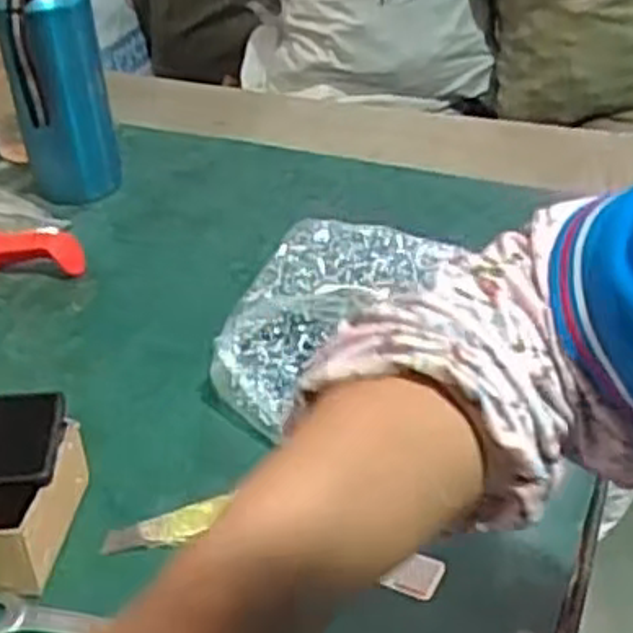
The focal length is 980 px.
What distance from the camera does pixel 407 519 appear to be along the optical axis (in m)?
0.306

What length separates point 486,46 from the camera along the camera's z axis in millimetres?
1890

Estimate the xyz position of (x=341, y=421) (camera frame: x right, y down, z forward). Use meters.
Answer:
(0.008, 0.033, 0.308)

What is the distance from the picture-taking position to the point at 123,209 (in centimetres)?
87.3

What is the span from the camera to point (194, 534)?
56.7 centimetres

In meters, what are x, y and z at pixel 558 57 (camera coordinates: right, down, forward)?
(0.401, -0.426, 1.657)

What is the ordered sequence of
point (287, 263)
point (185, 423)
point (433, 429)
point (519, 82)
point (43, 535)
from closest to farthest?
point (433, 429) → point (43, 535) → point (185, 423) → point (287, 263) → point (519, 82)

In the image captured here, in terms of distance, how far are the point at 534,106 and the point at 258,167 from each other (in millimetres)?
936

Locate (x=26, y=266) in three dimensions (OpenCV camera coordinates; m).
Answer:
(-0.226, -0.038, 0.769)

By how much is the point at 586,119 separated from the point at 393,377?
5.045 feet

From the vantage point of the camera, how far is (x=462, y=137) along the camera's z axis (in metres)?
1.072

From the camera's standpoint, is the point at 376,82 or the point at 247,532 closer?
the point at 247,532

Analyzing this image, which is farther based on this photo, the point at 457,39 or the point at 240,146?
the point at 457,39

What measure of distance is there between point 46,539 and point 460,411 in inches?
11.29

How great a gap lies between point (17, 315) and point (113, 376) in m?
0.112

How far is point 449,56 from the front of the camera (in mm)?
1870

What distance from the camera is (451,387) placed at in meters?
0.319

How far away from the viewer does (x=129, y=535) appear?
0.566 meters

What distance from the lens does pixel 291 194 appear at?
0.929 m

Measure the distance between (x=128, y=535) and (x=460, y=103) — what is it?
1.566m

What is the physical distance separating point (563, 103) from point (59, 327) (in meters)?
1.231

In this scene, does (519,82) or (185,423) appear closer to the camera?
(185,423)

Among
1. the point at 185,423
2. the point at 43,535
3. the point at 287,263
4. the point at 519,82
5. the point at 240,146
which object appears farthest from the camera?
the point at 519,82
